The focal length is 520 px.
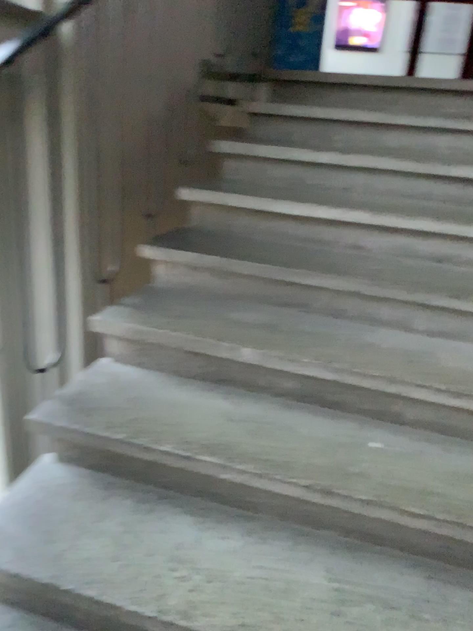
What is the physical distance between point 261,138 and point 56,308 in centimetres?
118

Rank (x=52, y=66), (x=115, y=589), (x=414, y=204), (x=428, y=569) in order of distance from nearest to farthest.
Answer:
1. (x=115, y=589)
2. (x=428, y=569)
3. (x=52, y=66)
4. (x=414, y=204)

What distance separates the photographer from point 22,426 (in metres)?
2.14

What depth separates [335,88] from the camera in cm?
265

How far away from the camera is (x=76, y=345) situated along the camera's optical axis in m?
2.07

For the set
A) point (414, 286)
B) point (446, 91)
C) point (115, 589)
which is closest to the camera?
point (115, 589)

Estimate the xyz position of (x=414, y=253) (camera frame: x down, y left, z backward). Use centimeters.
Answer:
(-19, -63, -184)

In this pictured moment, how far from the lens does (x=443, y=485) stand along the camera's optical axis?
123 centimetres

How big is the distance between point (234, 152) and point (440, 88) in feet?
3.53

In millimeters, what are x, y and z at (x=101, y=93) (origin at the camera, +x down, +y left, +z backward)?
(-868, 544, -2111)

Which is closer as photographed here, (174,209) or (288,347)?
(288,347)

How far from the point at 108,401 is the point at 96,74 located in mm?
1335

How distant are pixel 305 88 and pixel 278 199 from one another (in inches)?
38.8

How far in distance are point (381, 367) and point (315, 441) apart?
27 centimetres

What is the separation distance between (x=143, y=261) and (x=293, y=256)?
0.88 m

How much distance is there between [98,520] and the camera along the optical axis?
4.16ft

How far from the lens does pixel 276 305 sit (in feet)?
5.76

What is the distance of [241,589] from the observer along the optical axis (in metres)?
1.12

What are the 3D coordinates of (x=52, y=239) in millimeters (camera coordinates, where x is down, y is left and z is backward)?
(-263, 696, -1976)

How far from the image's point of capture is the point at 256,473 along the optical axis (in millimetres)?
1246

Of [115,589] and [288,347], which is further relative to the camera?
[288,347]

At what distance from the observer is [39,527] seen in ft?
4.04

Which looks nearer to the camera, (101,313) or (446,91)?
(101,313)
